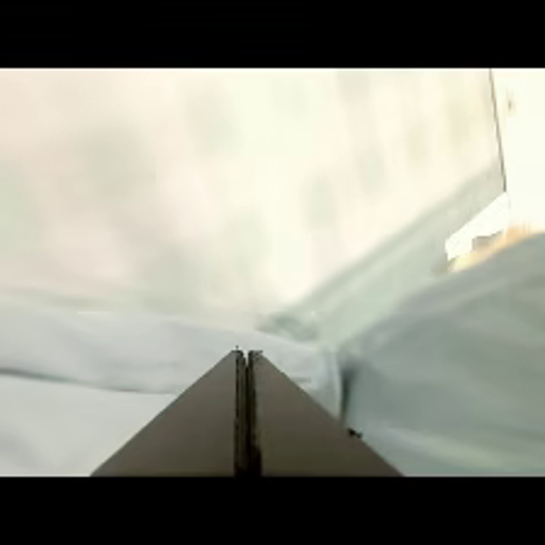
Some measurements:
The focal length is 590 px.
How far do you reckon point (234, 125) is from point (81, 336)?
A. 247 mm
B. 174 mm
B. 174 mm
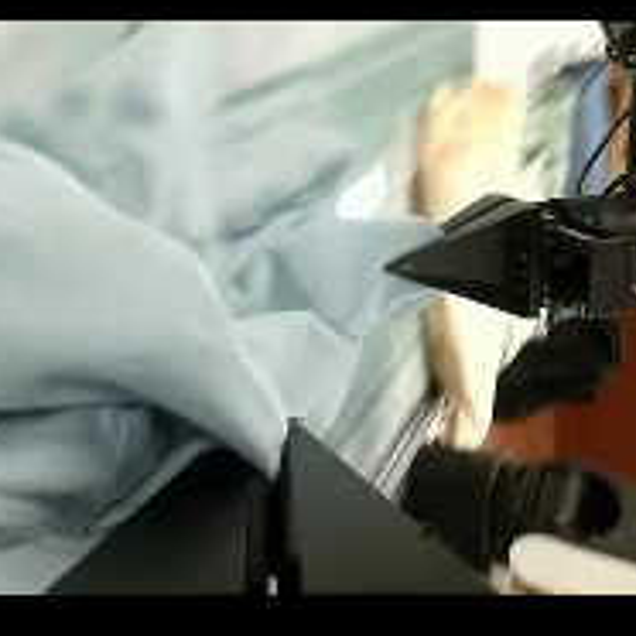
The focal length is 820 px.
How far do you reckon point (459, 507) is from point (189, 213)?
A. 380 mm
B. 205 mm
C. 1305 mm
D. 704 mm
A. 380 mm
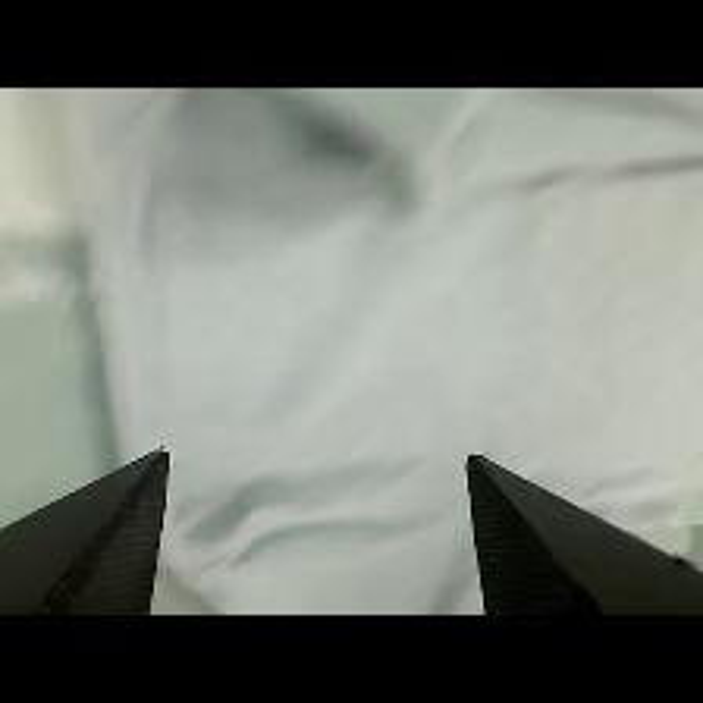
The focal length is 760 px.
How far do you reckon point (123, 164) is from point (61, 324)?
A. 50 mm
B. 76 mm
A. 50 mm
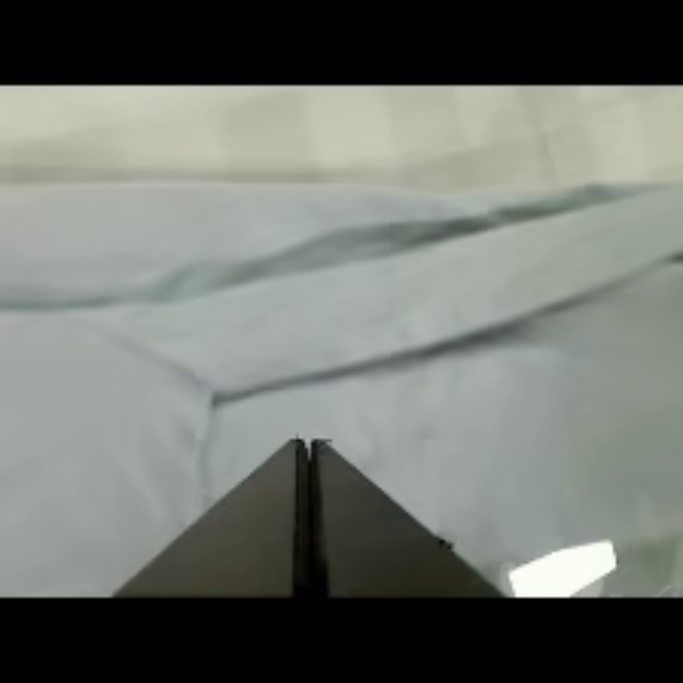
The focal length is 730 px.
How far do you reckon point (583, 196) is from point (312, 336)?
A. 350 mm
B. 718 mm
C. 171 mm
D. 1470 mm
C. 171 mm
